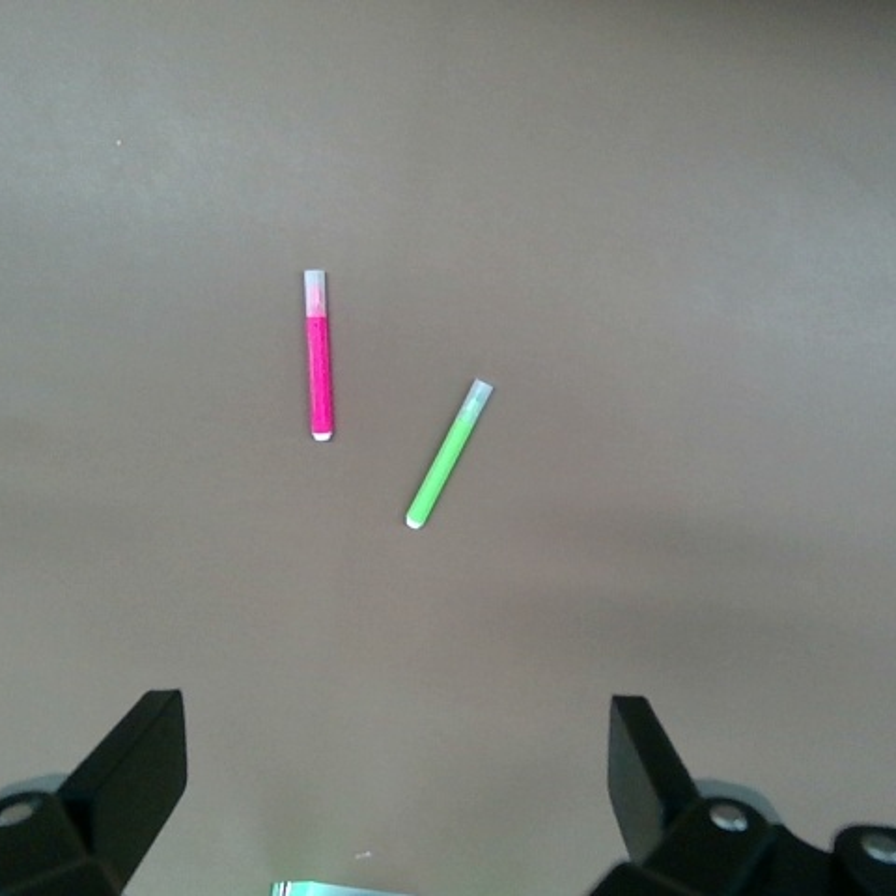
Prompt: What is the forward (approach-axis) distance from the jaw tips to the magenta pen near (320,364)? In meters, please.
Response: 0.418 meters from the fingertips.

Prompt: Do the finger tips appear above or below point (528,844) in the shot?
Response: The finger tips appear above point (528,844) in the shot.

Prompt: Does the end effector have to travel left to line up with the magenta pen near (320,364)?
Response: yes

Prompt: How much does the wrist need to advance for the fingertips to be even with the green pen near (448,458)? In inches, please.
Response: 16.8 inches more.

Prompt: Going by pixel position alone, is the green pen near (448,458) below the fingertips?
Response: No.

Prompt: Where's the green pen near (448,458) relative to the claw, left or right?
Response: Right, that's it.

